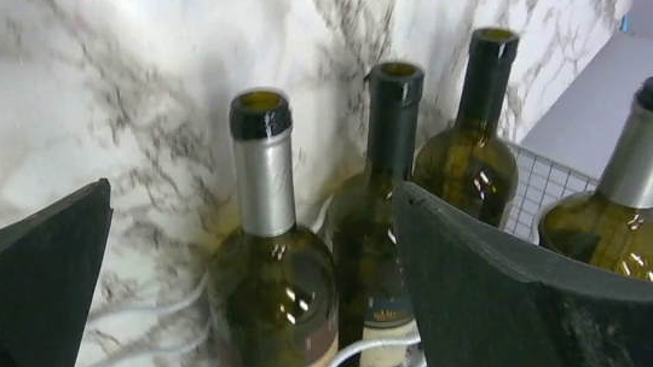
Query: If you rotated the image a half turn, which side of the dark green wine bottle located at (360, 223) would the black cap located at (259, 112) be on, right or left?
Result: Right
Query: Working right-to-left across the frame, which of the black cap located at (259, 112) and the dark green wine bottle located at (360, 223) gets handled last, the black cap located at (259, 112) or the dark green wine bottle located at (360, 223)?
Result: The black cap
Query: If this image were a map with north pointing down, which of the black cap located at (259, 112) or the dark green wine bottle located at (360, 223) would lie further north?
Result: The dark green wine bottle
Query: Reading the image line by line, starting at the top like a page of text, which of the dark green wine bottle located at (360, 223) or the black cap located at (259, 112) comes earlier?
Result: The black cap
